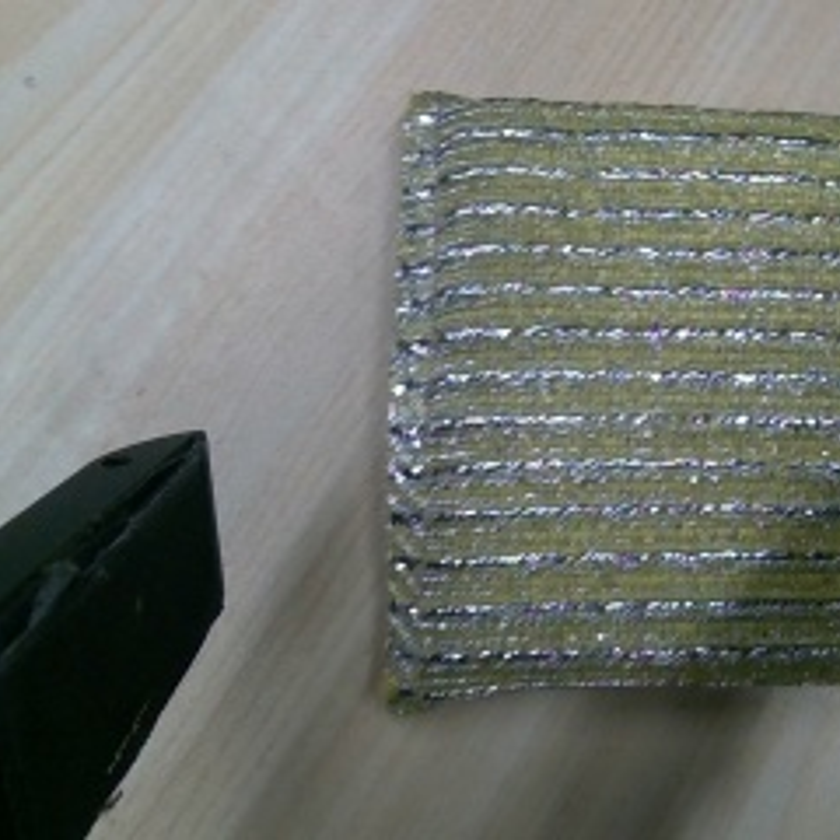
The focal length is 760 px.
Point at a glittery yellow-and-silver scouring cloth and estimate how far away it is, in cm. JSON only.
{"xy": [733, 306], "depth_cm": 12.4}
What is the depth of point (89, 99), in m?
0.124
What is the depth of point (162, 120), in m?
0.124
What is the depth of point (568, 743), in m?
0.112
